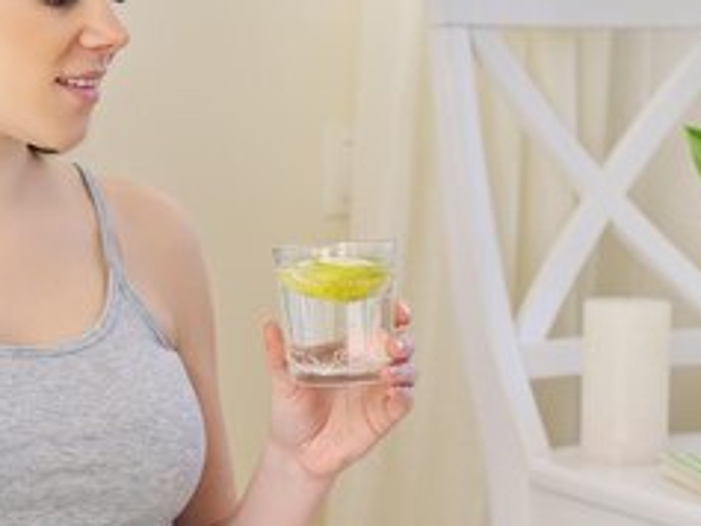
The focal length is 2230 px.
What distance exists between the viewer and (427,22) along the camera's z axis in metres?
2.26

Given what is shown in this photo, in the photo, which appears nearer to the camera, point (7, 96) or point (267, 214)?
point (7, 96)

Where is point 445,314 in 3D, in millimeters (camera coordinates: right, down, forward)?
(102, 56, 2440)

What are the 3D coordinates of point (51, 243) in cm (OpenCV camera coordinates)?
(-22, -1, 163)

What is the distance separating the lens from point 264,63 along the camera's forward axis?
2386 millimetres

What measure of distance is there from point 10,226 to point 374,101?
86 cm

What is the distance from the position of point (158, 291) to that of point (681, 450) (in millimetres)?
722

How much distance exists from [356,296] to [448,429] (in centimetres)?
101

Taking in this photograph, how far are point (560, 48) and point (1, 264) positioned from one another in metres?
1.03

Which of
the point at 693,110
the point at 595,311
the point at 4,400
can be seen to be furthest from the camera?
the point at 693,110

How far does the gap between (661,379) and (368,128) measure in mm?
448

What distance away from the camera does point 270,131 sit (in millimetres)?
2399

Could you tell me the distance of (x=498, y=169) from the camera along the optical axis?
2456 mm

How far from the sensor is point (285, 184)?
2420 millimetres

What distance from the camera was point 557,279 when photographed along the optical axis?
230 cm

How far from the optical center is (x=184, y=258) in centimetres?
174

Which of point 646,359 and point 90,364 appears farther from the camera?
point 646,359

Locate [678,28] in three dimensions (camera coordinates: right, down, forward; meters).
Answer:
(0.35, -0.25, 2.42)

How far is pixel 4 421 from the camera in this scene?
4.87ft

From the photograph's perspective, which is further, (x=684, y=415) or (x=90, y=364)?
(x=684, y=415)

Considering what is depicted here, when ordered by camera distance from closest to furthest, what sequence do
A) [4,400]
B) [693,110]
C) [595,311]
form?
[4,400] → [595,311] → [693,110]

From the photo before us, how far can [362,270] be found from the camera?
1449 millimetres

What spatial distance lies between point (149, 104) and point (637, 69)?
1.96ft
